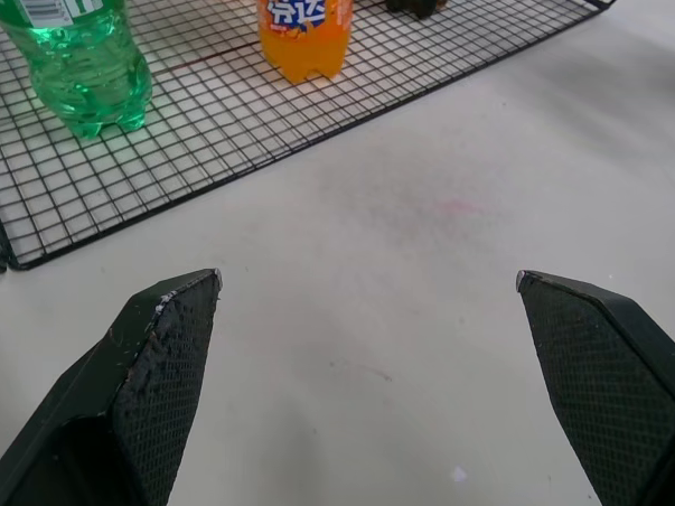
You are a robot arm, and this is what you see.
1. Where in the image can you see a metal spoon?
No metal spoon in view, so I can't say.
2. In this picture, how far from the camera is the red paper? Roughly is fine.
No red paper in view, so I can't say.
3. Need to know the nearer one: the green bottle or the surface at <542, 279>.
The surface at <542, 279>
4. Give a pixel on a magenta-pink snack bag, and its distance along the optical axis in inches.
I don't see a magenta-pink snack bag.
